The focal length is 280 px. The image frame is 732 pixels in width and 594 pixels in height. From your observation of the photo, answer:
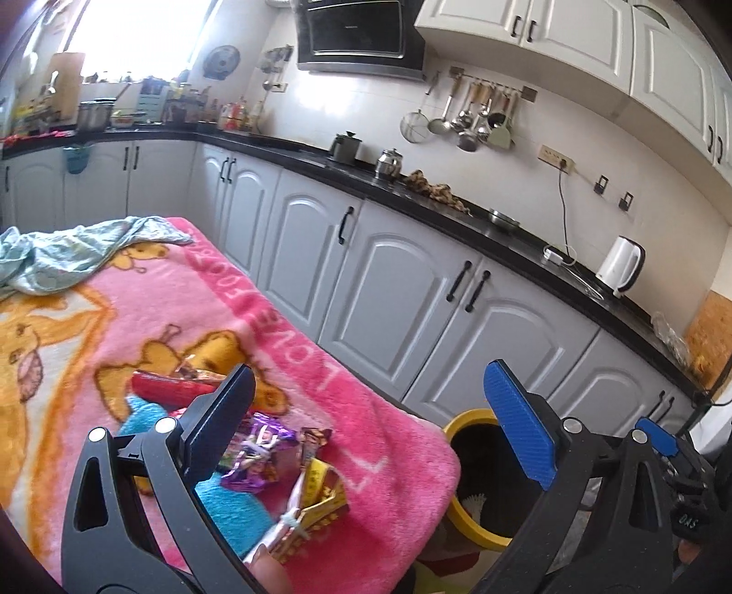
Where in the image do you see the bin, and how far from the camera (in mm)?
(462, 512), 256 mm

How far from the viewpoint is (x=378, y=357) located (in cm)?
95.1

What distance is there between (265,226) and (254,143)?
16.74 inches

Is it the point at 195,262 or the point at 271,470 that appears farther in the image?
the point at 195,262

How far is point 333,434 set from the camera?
10.81 inches

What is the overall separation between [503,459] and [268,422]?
471 millimetres

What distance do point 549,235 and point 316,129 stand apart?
4.591 ft

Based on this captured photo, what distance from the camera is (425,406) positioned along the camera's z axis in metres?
0.897

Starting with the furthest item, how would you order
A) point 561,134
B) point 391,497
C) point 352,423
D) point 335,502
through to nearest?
point 561,134
point 352,423
point 391,497
point 335,502

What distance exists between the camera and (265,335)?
1.219 ft

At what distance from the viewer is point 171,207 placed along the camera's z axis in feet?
4.402

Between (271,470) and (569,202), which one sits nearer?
(271,470)

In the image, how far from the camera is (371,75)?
123.4cm

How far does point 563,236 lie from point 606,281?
0.287 metres

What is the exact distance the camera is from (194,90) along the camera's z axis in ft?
4.429

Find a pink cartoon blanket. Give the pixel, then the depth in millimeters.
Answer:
(320, 379), 339 millimeters

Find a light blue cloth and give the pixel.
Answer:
(68, 256)

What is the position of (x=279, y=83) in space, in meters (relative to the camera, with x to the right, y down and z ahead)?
(-0.618, -1.489, 1.549)

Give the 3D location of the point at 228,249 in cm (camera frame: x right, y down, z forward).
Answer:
(-69.4, -21.0, 129.1)

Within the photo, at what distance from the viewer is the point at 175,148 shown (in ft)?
3.851
